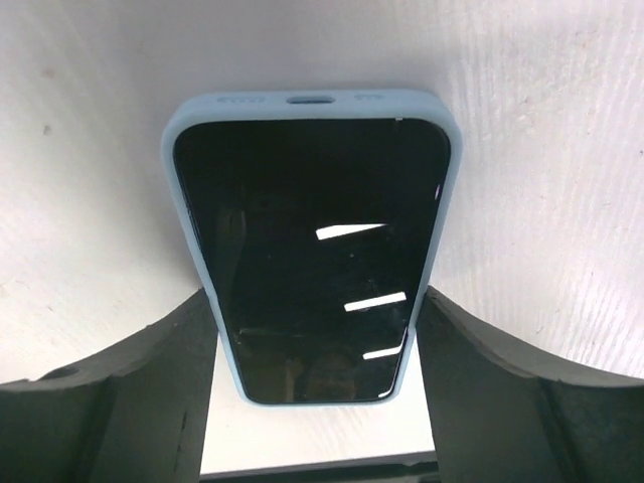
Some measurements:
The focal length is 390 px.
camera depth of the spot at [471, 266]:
14.2 centimeters.
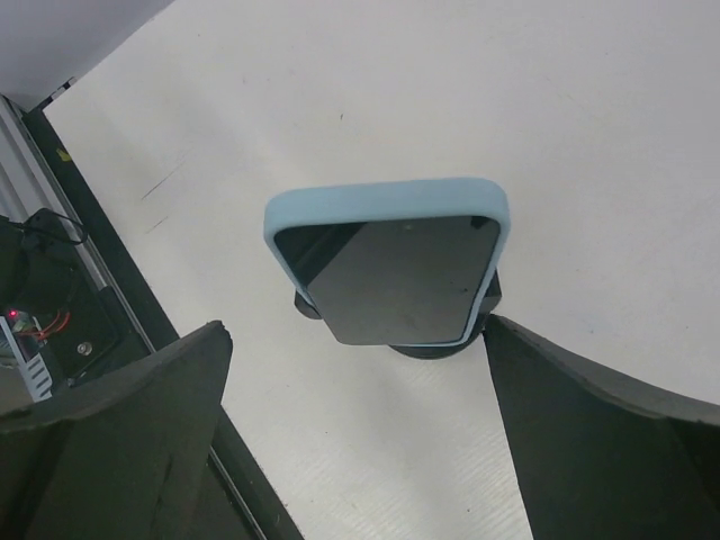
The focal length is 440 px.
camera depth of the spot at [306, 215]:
12.9 centimeters.
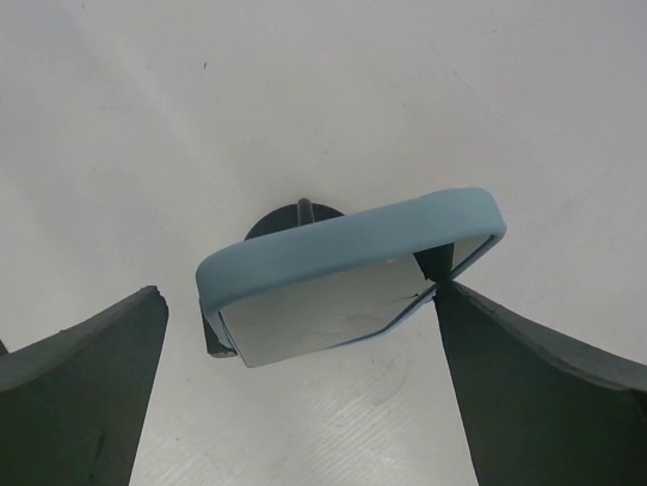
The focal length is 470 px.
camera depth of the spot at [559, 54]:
43.0 centimeters.
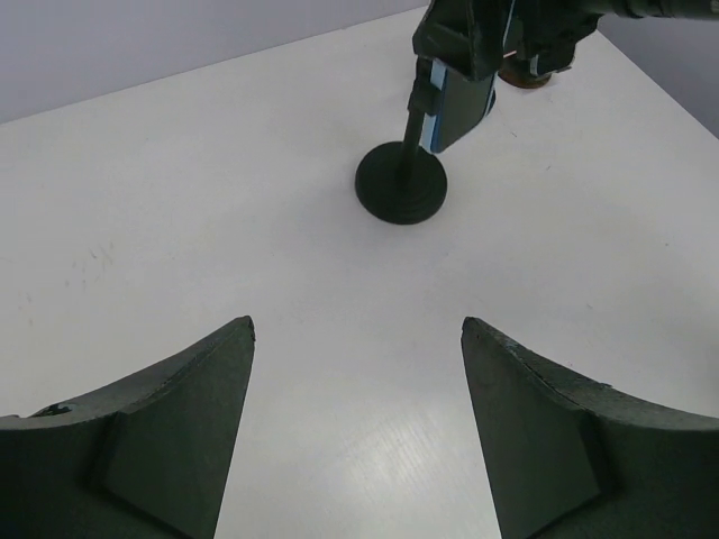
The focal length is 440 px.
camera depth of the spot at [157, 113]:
55.7 centimeters.
